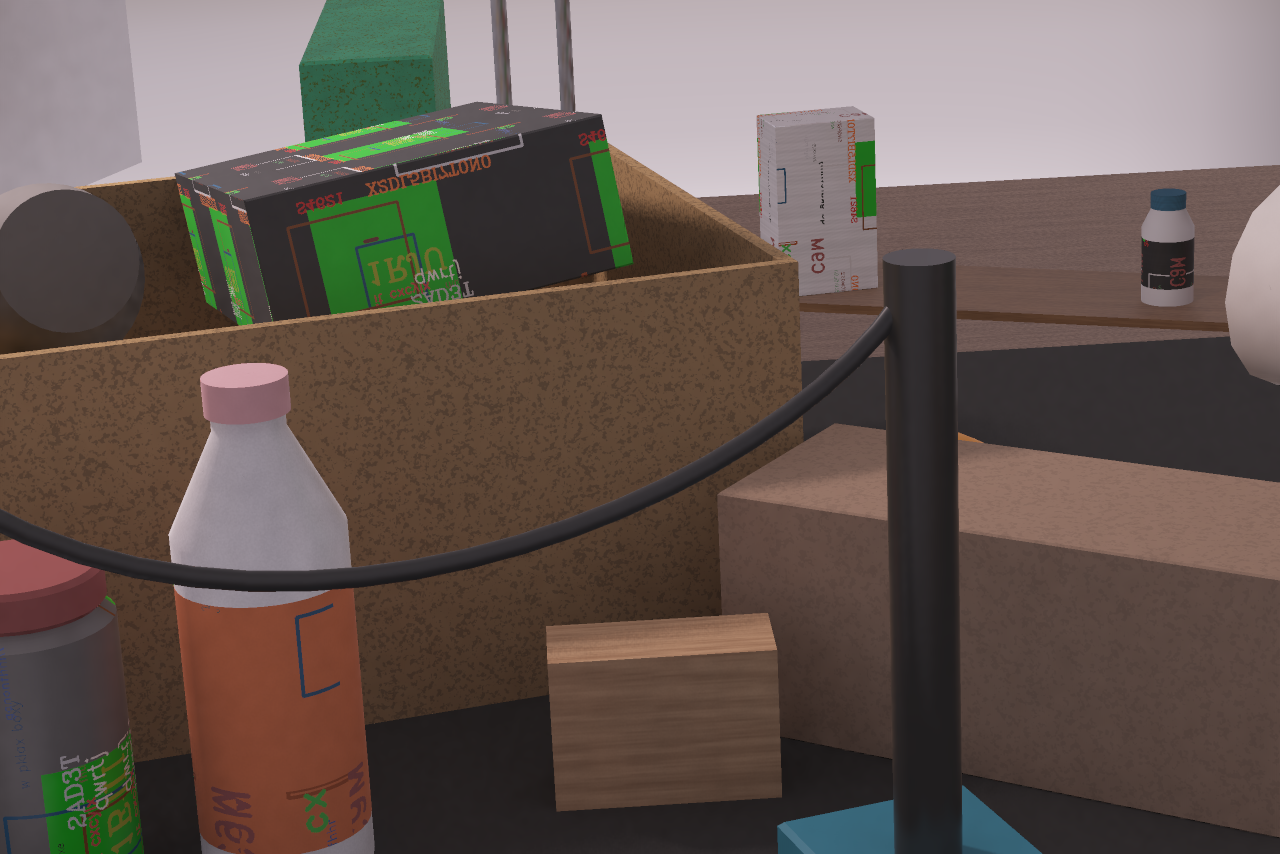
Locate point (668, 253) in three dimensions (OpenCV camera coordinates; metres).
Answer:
(0.013, -0.080, 1.242)

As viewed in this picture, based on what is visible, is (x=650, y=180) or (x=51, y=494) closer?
(x=51, y=494)

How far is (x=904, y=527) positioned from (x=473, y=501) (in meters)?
0.250

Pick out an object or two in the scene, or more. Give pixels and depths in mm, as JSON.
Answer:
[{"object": "bottle", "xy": [269, 645], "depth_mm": 924}, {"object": "cup", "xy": [65, 269], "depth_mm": 1150}]

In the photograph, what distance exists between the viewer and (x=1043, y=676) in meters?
0.989

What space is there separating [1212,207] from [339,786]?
4.674 meters

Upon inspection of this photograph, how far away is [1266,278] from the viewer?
1.124 metres

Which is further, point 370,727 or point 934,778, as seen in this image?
point 370,727

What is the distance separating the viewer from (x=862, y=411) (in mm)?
1463

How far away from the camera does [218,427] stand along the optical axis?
3.026 feet

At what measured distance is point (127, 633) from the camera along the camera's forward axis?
1051mm

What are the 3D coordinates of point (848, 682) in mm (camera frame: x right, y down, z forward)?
(80, 98, 1035)

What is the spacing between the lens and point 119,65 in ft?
20.447

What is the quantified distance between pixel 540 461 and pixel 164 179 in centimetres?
32.0

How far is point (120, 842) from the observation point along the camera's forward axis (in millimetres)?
948

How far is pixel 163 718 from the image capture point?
1.065m

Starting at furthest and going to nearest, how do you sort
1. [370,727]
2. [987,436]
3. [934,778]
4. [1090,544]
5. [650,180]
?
[987,436]
[650,180]
[370,727]
[1090,544]
[934,778]

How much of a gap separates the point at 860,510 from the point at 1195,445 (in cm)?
41.8
